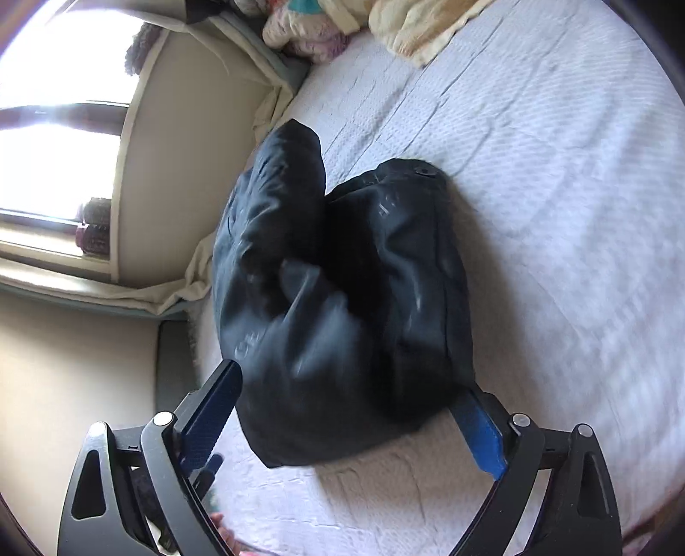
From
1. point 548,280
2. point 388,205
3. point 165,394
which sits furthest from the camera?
point 165,394

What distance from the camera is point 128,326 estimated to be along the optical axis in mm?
1147

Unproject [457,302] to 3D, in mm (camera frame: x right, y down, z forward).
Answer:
(54, 4, 114)

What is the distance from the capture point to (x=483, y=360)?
0.131 m

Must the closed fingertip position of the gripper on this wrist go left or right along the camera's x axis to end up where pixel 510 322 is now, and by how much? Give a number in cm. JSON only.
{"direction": "right", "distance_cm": 9.0}

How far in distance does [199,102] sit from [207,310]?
82.6cm

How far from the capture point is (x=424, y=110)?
198mm

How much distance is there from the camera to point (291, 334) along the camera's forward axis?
118mm

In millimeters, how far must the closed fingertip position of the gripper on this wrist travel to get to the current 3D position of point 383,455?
111

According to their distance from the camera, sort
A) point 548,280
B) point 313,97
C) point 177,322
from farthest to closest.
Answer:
point 177,322
point 313,97
point 548,280

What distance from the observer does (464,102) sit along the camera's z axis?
0.158 metres

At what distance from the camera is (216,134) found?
0.773 m

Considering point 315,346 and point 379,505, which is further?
point 379,505

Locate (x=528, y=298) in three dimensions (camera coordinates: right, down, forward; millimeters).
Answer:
(98, 3, 114)

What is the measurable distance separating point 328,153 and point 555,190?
311 mm

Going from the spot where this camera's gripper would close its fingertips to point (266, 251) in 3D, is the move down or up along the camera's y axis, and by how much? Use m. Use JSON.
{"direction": "up", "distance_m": 0.061}

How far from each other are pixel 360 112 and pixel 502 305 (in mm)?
302

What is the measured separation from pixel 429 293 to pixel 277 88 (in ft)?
2.919

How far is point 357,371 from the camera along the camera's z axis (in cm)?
10.1

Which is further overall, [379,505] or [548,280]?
[379,505]

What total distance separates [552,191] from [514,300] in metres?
0.066

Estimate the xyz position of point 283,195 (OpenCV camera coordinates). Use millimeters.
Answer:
(-37, -65, 164)

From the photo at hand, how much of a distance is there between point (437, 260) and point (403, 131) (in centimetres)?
17.0

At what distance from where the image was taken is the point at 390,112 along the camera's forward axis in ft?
0.795

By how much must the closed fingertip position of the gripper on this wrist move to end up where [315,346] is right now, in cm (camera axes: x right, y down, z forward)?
(-1.1, -1.4, -1.6)

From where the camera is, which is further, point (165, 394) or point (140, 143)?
point (165, 394)

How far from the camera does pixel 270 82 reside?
642mm
